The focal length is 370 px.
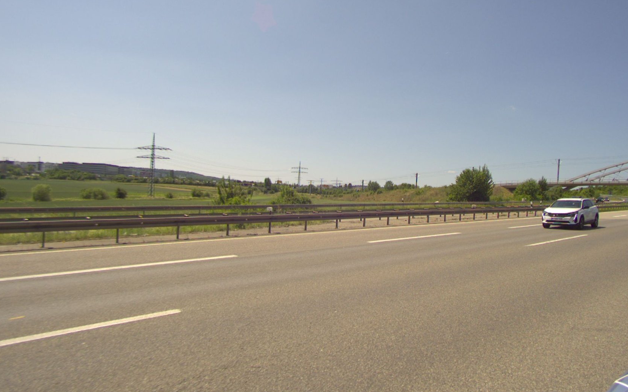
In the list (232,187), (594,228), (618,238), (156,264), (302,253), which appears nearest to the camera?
(156,264)

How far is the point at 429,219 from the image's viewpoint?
2700 centimetres

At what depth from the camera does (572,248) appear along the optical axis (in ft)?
37.0

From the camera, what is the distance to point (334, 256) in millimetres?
9644

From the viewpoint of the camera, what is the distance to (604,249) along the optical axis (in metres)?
11.0

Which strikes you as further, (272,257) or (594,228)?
(594,228)

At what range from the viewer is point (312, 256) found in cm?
953

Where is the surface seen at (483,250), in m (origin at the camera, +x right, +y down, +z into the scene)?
(4.95, 1.52, 10.78)

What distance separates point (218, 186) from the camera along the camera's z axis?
3493 centimetres

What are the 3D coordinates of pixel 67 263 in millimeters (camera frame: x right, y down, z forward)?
(-5516, 1463, 8584)

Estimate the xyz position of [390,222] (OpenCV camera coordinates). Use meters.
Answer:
(4.67, 1.59, 22.65)

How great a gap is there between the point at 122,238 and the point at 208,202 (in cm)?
2159

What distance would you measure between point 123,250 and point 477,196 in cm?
6813

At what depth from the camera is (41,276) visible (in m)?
7.13

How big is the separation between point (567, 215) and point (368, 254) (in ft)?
48.7

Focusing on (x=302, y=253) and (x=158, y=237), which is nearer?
(x=302, y=253)

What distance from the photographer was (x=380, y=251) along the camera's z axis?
34.1 ft

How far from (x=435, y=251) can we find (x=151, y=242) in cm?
908

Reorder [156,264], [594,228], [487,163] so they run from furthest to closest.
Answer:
[487,163]
[594,228]
[156,264]

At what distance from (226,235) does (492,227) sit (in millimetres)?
13730

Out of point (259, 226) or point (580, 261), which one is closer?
point (580, 261)

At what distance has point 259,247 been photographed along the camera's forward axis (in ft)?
37.1

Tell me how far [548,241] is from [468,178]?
5734 cm
